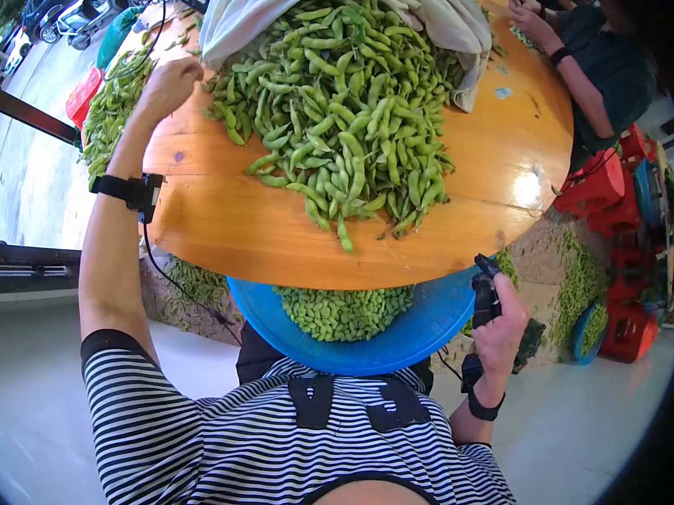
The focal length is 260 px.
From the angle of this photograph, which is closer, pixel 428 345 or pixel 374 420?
pixel 374 420

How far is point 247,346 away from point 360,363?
0.297m

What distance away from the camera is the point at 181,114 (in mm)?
318

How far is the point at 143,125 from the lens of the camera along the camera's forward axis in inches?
7.99

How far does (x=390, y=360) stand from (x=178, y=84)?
1.577 ft

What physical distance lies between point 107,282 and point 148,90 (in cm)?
23.6

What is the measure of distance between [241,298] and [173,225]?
153 mm

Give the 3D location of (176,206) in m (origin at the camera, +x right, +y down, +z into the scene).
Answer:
(-0.225, -0.063, 0.311)

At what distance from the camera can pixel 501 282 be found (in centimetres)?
25.9

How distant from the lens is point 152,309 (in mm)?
1041

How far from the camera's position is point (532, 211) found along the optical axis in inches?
12.76

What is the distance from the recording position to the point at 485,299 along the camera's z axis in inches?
10.87

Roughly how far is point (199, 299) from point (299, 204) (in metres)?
0.978

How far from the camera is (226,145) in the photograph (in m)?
0.314

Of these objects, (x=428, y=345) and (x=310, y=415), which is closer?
(x=310, y=415)

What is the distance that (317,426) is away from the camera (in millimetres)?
233

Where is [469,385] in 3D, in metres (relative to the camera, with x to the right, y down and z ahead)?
(0.213, 0.207, 0.327)

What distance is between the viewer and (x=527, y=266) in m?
1.171

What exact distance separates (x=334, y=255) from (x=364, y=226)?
50 mm

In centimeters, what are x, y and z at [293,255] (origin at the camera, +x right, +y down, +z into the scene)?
(-5.2, 0.3, 31.1)
